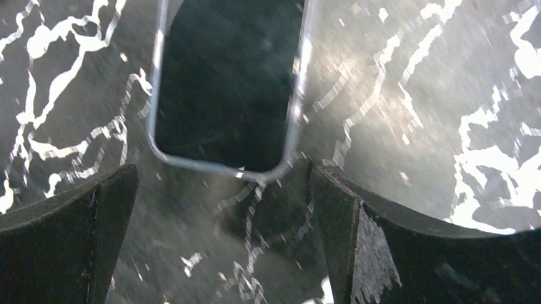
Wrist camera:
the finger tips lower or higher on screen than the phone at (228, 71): lower
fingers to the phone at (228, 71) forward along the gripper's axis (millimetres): 38
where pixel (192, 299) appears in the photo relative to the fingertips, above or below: below
